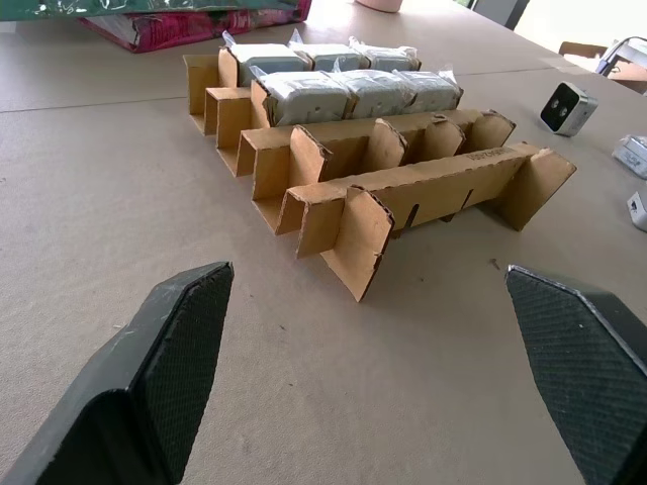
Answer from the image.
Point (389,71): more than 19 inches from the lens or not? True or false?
False.
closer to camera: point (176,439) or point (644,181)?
Point (176,439).
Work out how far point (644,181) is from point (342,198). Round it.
~14 inches.
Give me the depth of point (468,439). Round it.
~6 inches.
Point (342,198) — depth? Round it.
~7 inches.
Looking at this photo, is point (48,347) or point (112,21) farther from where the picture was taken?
Point (112,21).
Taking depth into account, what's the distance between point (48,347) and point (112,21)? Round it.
~10 inches.
